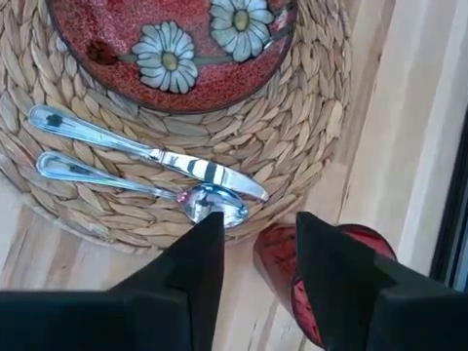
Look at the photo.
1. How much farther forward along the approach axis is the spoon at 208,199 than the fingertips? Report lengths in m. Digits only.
0.150
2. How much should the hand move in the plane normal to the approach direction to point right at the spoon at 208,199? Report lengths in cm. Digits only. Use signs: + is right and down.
(-3.1, 5.8)
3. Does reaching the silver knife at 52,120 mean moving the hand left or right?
left
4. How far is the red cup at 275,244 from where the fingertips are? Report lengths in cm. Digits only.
16.8
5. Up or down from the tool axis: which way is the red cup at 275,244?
down
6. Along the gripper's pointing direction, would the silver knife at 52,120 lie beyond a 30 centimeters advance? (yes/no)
No.
